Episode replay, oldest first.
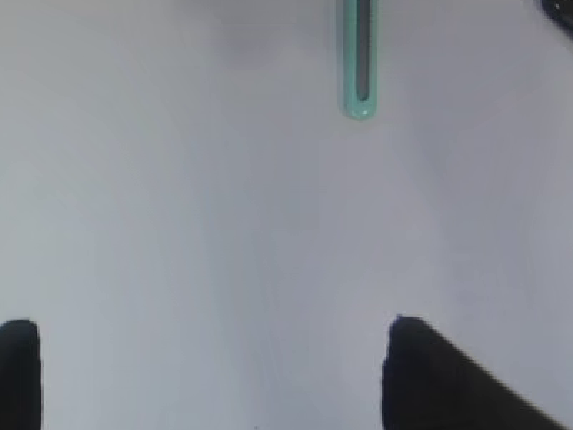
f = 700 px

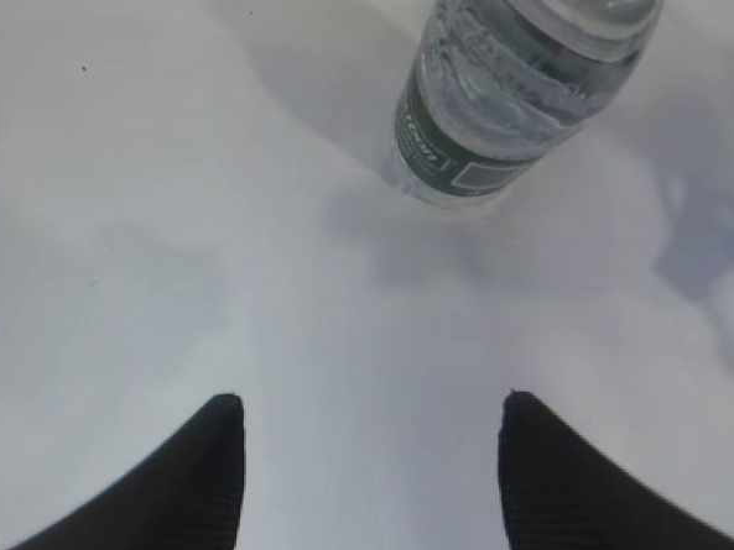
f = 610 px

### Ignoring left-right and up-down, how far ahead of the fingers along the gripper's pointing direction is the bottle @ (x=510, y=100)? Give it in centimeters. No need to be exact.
7

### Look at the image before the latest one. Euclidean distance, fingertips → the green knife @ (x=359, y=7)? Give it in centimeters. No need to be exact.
26

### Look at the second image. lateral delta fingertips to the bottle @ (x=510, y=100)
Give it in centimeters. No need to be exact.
4 to the right

